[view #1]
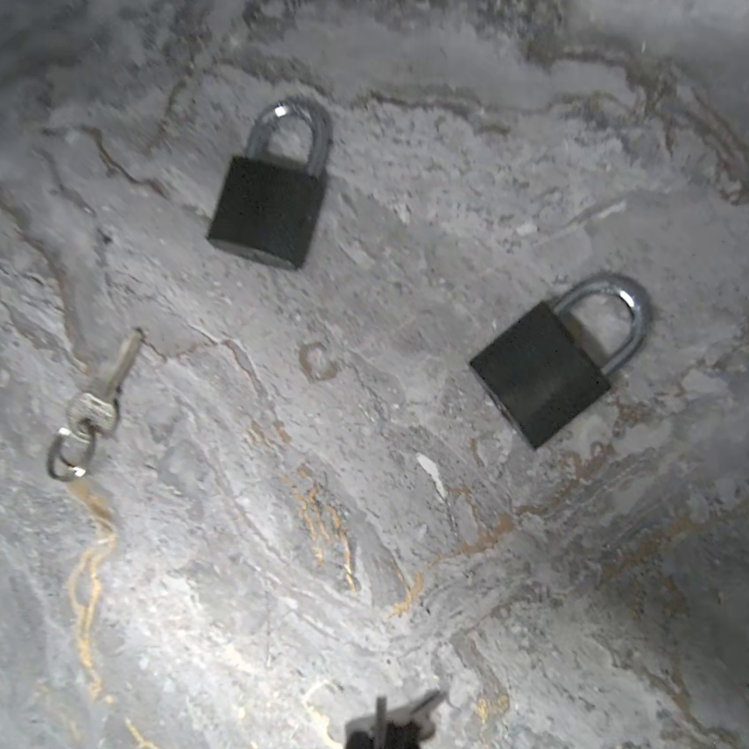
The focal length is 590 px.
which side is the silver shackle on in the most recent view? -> right
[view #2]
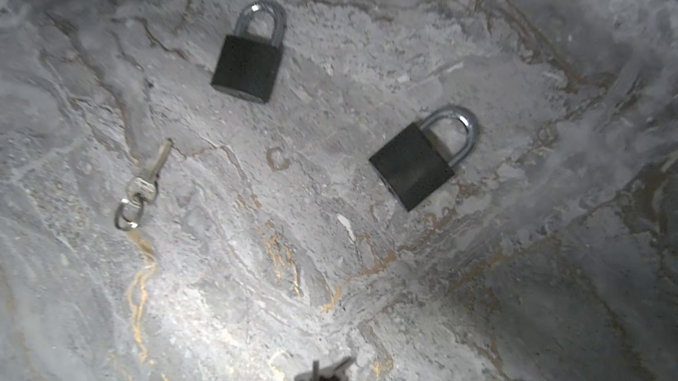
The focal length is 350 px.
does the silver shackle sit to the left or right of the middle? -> right
